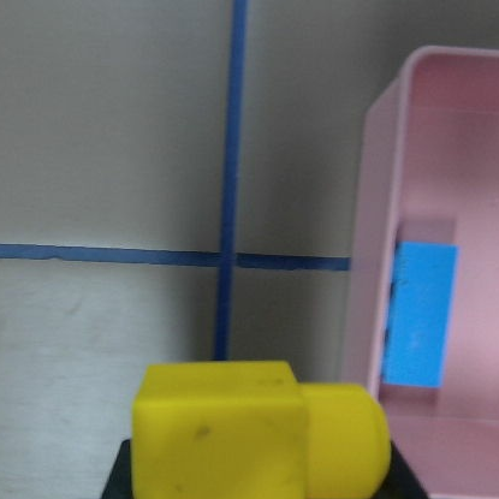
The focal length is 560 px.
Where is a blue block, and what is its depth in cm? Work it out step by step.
Location: (423, 268)
Edge pixels: (410, 385), (427, 242)
Apparent size = sqrt((427 - 410)^2 + (385 - 242)^2) = 144 px
Actual size ≈ 9.5 cm
Distance from the camera = focal length * actual size / apparent size = 560 * 9.5 / 144 = 36.9 cm
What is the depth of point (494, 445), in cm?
37.1
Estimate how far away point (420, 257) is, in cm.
36.5
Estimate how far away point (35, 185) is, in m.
0.394
